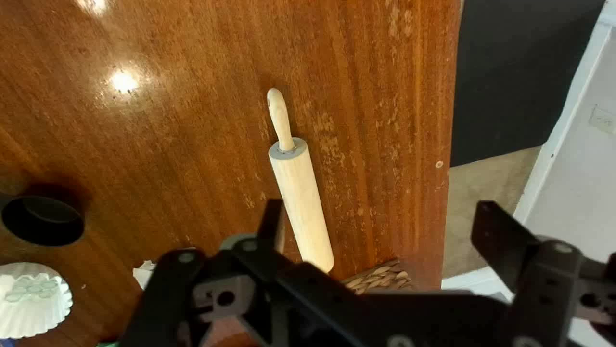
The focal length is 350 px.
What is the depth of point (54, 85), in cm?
40.5
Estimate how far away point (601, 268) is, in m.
0.113
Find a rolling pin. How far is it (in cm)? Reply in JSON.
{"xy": [303, 203], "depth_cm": 53.9}
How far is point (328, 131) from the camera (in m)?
0.542
